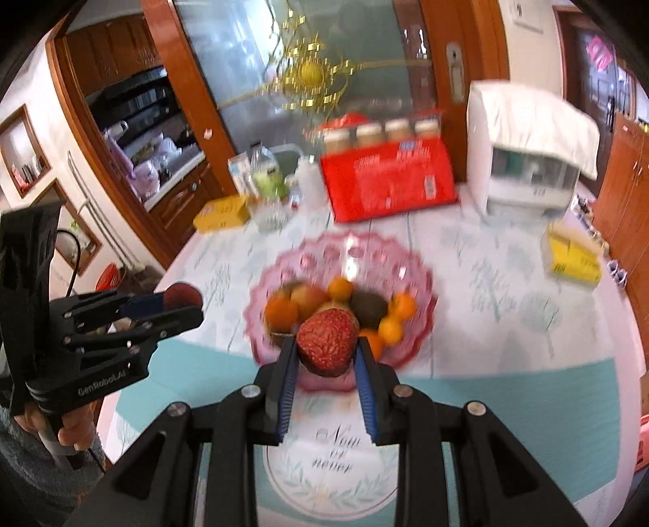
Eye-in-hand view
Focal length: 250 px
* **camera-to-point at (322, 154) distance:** 18.4 inches
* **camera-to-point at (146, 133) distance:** 54.7 inches
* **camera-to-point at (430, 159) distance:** 17.3 inches
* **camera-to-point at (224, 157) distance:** 26.6 inches
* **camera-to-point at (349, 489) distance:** 8.8 inches
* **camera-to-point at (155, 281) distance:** 54.6 inches
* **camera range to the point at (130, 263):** 49.2 inches
